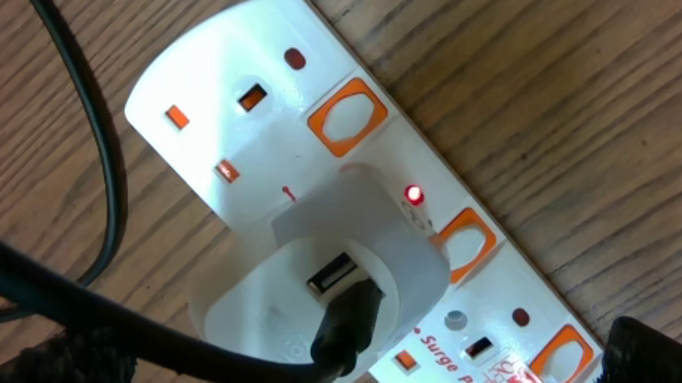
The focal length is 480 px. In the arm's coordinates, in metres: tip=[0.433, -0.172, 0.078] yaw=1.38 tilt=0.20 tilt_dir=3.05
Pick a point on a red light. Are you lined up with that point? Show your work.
Red light: pixel (418, 198)
Spot straight below the gripper: (373, 309)
Offset right in the picture ≈ 0.012 m
Offset up in the picture ≈ 0.011 m
Picture right, in the arm's axes = (cos(yaw), sin(yaw)) = (cos(1.38), sin(1.38)) = (0.190, 0.982)
Picture up, in the arm's axes = (-sin(yaw), cos(yaw)) = (-0.982, 0.190)
Move = offset right × picture right + offset up × picture up = 0.012 × (0.190, 0.982) + 0.011 × (-0.982, 0.190) = (-0.009, 0.014) m
New position = tip + move = (0.433, -0.172) + (-0.009, 0.014) = (0.424, -0.158) m
Length of the move = √((-0.009)² + 0.014²) = 0.017 m
Lined up (within 0.02 m)? 0.017 < 0.02, so yes
